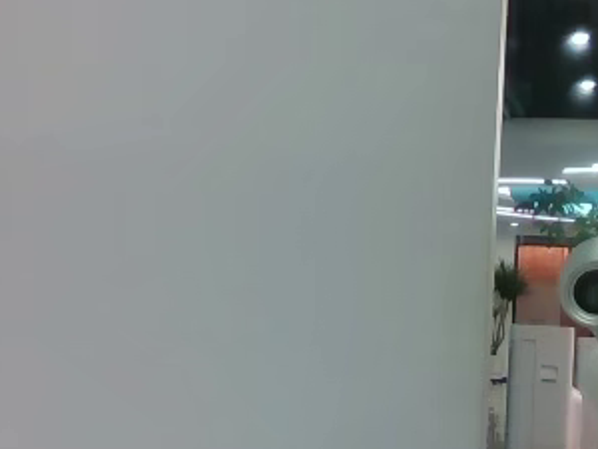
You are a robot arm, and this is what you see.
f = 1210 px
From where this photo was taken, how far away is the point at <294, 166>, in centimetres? 84
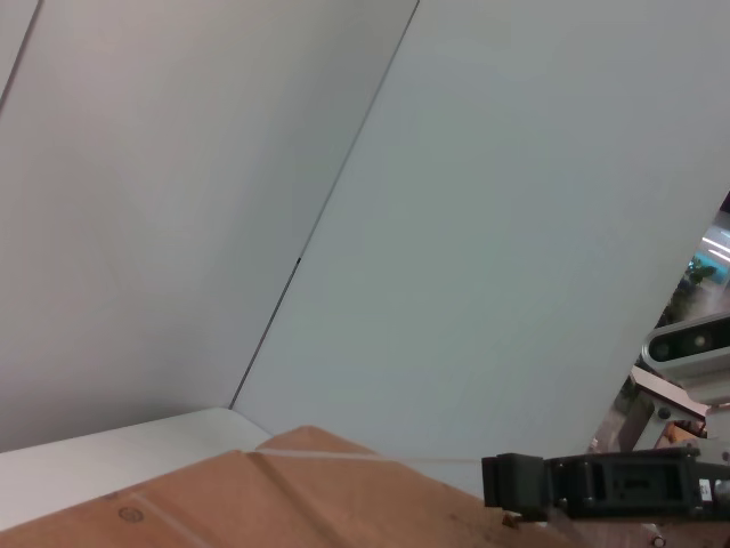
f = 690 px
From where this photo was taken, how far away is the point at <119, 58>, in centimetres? 59
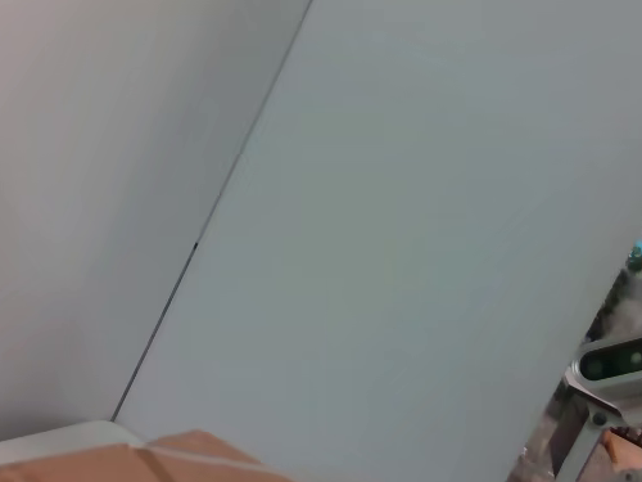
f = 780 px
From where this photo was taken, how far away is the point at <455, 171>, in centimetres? 77
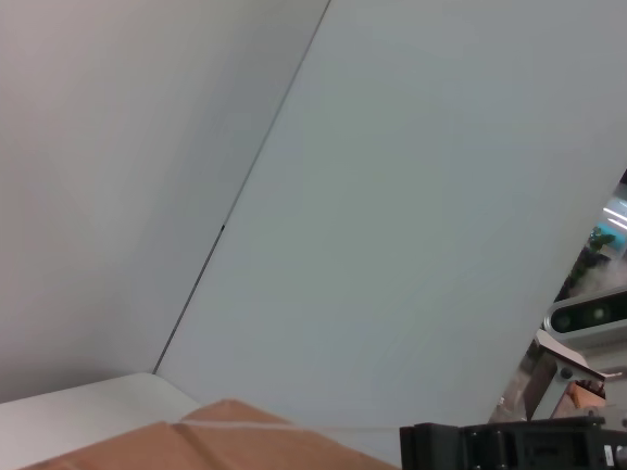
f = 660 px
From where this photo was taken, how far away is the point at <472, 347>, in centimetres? 76
